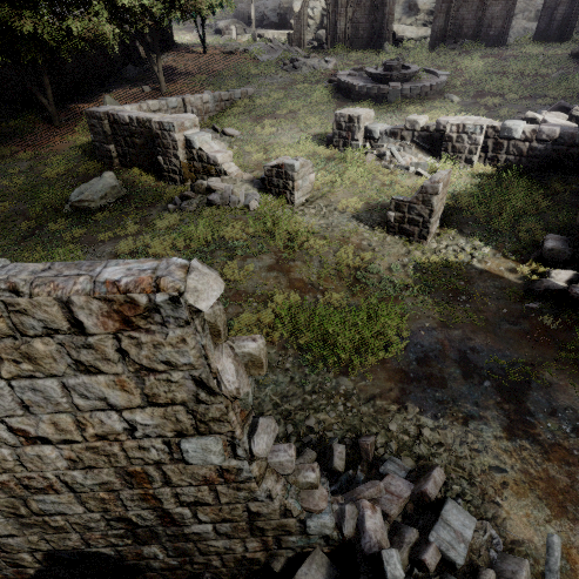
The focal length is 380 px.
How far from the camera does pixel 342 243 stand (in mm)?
11310

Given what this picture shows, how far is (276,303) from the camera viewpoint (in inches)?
369

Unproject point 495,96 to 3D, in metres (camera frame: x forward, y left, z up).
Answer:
(19.63, -10.56, 9.85)

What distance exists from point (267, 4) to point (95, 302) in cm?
6373

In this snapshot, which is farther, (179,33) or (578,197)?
(179,33)

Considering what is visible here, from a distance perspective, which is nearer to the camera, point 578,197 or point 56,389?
point 56,389

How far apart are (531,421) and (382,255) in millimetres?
5713

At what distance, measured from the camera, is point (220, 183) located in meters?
13.8

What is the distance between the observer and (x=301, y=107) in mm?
21395

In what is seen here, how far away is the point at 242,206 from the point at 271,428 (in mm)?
10000

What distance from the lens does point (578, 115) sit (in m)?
13.8

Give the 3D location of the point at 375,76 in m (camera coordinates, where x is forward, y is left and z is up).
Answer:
(21.74, -4.86, 12.00)

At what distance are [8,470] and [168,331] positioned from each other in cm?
244

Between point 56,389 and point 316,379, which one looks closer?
point 56,389

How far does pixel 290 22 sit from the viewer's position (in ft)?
157

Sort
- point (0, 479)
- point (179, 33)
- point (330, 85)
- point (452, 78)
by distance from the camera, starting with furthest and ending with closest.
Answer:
point (179, 33)
point (330, 85)
point (452, 78)
point (0, 479)

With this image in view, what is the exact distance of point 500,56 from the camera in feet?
81.9

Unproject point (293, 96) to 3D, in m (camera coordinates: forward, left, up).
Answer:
(23.41, -0.22, 11.71)

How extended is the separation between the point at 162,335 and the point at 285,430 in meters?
4.98

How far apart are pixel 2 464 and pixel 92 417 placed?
1.18m

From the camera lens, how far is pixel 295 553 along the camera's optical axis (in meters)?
4.85

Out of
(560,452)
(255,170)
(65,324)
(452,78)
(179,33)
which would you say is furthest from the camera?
(179,33)

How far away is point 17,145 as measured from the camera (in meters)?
21.3
